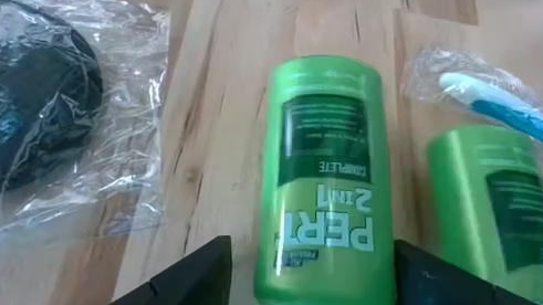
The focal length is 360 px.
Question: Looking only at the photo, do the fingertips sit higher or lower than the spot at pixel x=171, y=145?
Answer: Lower.

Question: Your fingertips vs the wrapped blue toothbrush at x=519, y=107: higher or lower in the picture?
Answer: Lower.

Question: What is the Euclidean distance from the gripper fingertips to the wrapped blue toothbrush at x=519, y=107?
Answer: 108 mm.

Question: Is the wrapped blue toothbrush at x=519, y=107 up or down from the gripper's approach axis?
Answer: Up.

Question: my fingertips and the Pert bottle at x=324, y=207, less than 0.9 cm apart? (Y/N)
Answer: N

